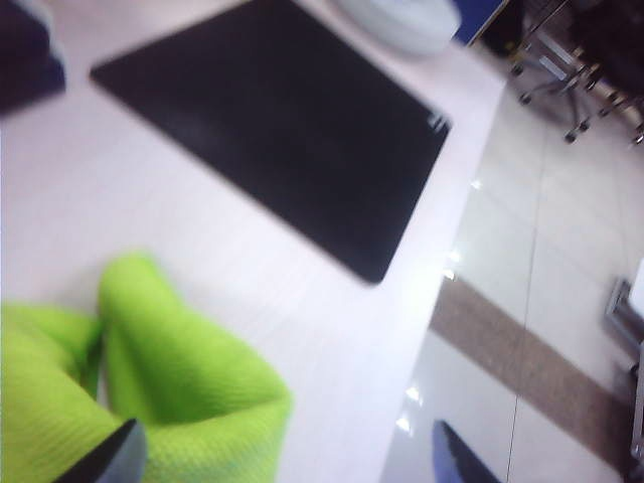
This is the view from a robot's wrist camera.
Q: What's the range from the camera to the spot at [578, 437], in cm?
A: 149.7 cm
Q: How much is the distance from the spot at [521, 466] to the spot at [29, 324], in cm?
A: 143.6 cm
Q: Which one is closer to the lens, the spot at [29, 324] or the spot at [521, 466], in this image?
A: The spot at [29, 324]
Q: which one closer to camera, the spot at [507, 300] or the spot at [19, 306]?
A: The spot at [19, 306]
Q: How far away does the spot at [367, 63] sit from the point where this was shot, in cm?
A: 54.8 cm
